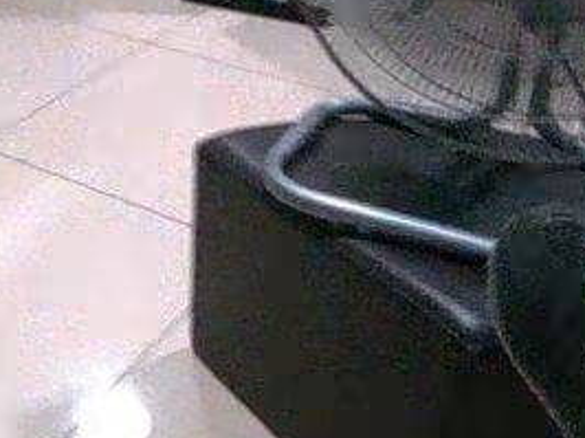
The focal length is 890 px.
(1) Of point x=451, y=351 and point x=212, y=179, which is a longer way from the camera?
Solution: point x=212, y=179
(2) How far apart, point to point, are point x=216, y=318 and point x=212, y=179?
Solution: 17.5 cm
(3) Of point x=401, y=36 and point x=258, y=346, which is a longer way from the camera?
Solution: point x=258, y=346
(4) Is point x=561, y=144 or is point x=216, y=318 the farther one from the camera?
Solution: point x=216, y=318
